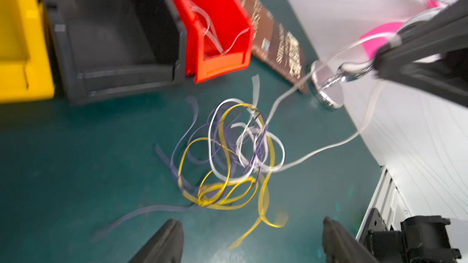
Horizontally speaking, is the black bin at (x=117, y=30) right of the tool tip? no
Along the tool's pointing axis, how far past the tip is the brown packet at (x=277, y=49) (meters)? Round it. I'd say 0.43 m.
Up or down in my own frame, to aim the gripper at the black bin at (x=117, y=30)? Move up.
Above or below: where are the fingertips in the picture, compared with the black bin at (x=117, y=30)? The fingertips appear below the black bin at (x=117, y=30) in the picture.
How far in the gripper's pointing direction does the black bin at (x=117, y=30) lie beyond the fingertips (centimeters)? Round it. 23 cm forward.
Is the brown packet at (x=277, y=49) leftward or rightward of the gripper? Right.
